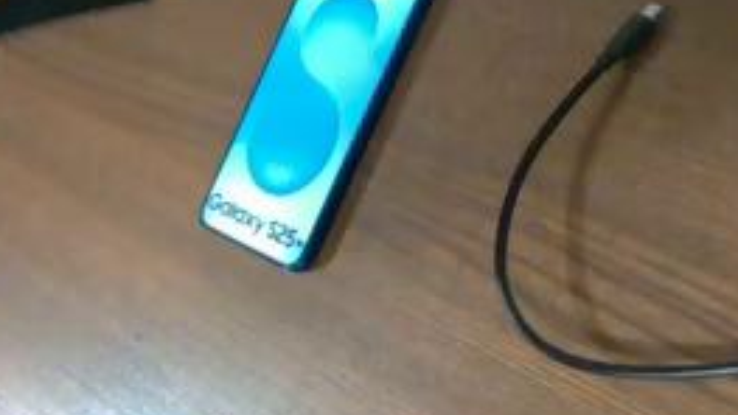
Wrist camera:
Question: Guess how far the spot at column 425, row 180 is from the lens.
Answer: around 39.4 cm

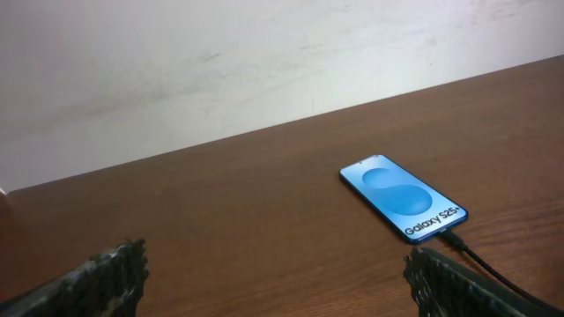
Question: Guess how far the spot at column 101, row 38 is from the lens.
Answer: around 52.7 cm

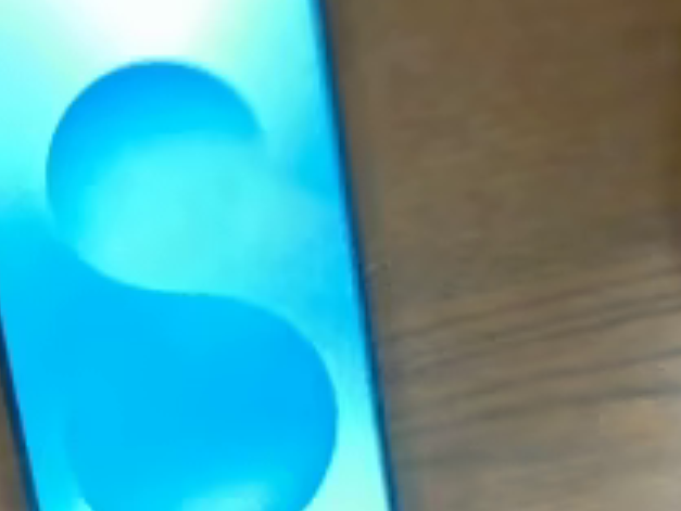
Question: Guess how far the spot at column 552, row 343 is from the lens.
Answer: around 24.7 cm

